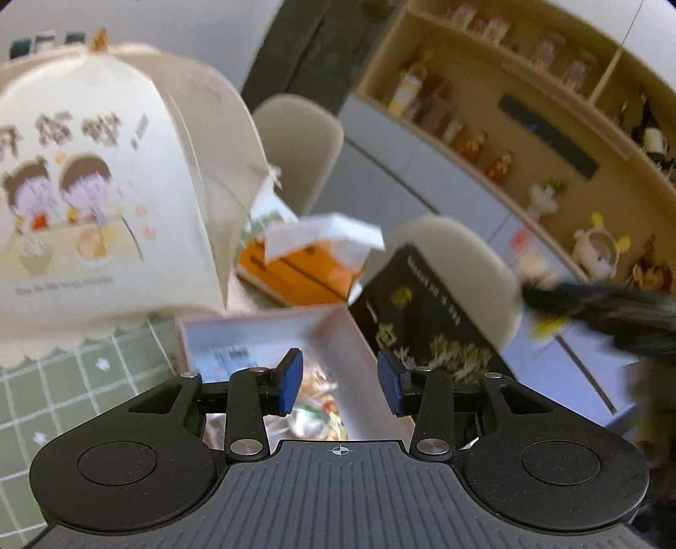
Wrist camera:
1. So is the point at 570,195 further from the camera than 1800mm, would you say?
Nope.
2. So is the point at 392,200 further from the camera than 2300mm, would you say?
Nope.
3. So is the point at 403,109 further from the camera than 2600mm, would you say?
Nope.
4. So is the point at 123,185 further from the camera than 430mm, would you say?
Nope.
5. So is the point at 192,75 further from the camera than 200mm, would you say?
Yep.
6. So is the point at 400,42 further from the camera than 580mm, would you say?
Yep.
